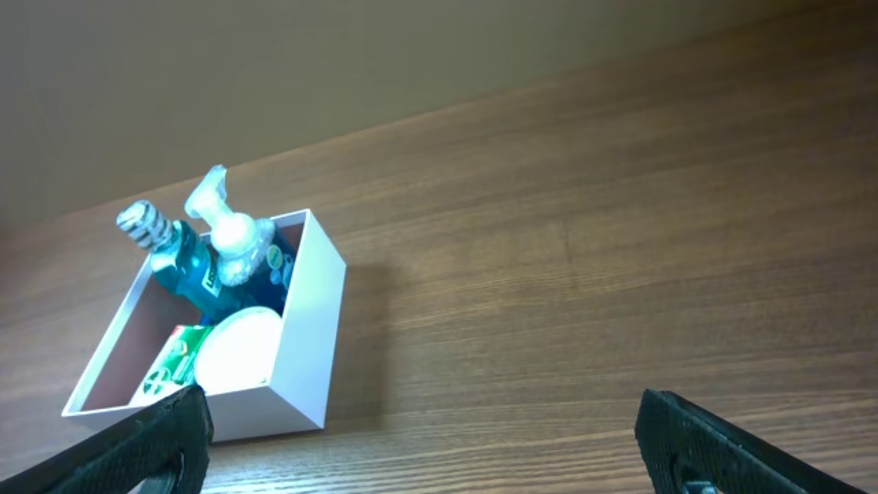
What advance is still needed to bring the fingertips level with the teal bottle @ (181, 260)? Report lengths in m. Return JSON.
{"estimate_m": 0.278}
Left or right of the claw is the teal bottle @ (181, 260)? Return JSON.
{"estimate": "left"}
